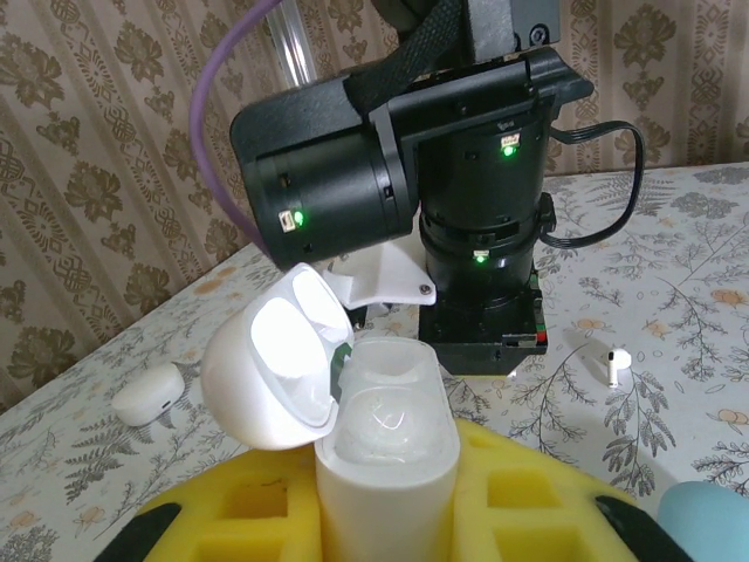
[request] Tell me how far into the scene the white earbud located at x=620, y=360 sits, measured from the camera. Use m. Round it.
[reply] 0.30 meters.
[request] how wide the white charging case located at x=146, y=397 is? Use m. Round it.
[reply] 0.04 meters.
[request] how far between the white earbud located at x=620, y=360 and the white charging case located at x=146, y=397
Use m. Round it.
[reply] 0.37 meters.
